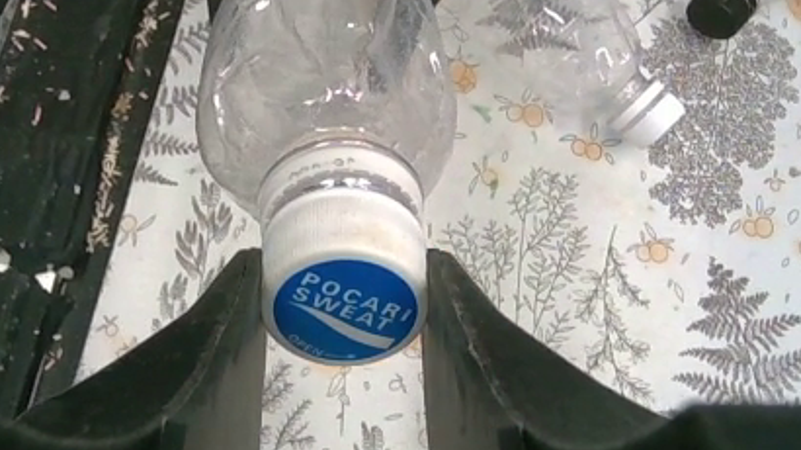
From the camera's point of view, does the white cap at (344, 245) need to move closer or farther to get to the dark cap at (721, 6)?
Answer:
Farther.
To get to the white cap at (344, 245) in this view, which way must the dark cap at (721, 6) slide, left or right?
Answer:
Left.
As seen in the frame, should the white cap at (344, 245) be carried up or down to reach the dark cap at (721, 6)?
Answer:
Up.
